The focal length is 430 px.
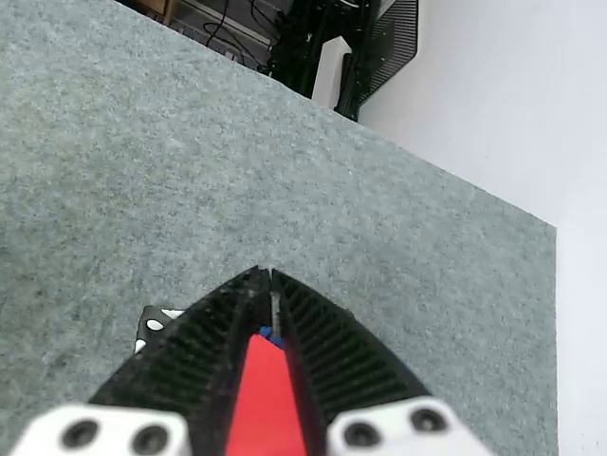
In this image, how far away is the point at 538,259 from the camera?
0.513 meters

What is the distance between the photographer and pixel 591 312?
473mm

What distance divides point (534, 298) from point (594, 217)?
12.4cm

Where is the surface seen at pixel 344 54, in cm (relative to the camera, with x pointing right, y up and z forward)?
(13.1, 47.2, 121.5)

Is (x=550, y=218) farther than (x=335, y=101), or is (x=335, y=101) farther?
(x=335, y=101)

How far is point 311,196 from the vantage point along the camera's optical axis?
1.357ft

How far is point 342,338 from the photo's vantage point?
0.334 feet

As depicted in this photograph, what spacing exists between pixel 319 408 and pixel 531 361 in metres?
0.468

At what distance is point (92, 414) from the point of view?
0.248 ft

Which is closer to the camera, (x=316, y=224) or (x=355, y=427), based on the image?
(x=355, y=427)

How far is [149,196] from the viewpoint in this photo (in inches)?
13.80

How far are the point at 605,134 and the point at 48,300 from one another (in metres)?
0.620

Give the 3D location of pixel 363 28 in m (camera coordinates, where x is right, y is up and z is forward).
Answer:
(0.193, 0.567, 1.269)

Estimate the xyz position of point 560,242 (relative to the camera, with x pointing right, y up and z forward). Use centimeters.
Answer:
(32.4, -2.5, 53.4)

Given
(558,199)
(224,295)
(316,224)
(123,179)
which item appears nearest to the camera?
(224,295)

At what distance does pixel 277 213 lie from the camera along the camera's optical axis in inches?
15.48

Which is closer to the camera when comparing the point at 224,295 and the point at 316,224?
the point at 224,295

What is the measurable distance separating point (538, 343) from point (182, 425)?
0.501m

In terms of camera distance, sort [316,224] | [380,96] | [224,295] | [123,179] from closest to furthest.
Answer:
1. [224,295]
2. [123,179]
3. [316,224]
4. [380,96]

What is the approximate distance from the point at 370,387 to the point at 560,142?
0.618 m

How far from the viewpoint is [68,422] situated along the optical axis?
2.90 inches

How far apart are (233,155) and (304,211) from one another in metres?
0.084

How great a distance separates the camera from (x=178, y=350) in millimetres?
97
